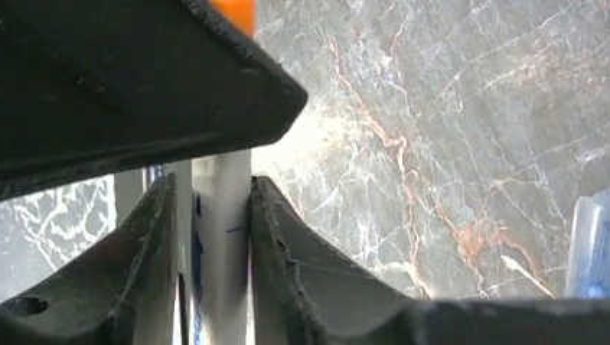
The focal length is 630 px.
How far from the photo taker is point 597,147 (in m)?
0.200

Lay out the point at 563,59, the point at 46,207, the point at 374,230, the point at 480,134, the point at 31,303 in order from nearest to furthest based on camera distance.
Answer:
the point at 31,303 → the point at 563,59 → the point at 480,134 → the point at 374,230 → the point at 46,207

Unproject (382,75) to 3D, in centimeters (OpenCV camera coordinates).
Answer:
(3.1, -4.0, 25.7)

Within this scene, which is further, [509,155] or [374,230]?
[374,230]

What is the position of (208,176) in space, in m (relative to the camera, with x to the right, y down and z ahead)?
(-0.020, 0.001, 0.124)

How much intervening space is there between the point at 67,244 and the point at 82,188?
0.166 feet

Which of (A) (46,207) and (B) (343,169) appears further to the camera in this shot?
(A) (46,207)

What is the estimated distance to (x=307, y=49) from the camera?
0.287 meters

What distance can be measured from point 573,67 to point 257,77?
0.417ft

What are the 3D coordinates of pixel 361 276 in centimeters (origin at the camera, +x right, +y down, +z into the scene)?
(0.7, 1.4, 9.1)

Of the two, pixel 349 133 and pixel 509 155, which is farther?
pixel 349 133

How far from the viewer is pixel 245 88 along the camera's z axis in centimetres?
11.7

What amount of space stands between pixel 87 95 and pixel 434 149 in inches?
6.48

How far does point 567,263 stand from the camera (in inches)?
8.10

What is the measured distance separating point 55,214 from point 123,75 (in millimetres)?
422

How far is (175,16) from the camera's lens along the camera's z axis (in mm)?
102

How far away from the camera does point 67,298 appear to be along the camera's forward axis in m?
0.075

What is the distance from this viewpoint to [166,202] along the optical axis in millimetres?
120

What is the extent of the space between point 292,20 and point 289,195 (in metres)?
0.083

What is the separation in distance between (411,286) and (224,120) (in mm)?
152

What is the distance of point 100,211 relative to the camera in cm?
42.8

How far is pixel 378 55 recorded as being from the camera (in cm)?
25.9

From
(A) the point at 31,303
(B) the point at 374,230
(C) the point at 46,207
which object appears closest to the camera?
(A) the point at 31,303
